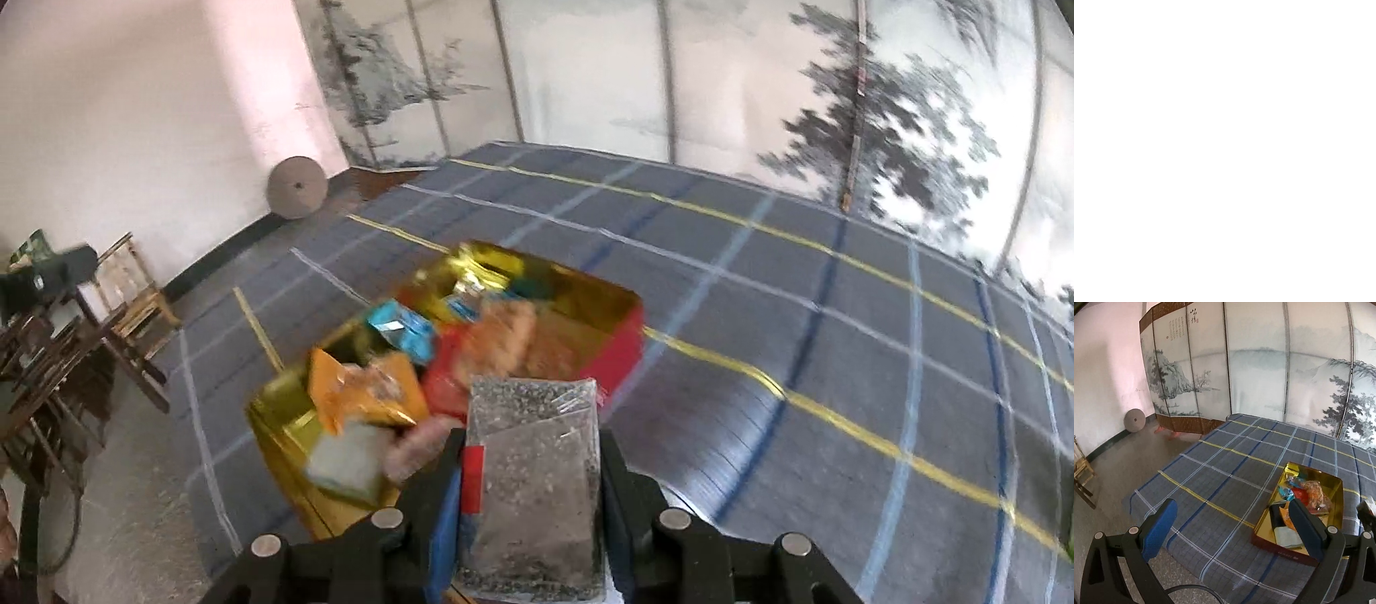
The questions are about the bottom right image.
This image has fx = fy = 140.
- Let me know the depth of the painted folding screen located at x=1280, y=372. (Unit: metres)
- 0.917 metres
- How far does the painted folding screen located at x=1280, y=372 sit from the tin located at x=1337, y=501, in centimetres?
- 100.8 centimetres
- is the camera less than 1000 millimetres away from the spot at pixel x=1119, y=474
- no
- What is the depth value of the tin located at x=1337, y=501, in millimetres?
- 254 millimetres
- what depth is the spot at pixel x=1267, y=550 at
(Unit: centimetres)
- 22.3 centimetres
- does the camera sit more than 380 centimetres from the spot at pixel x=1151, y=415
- no
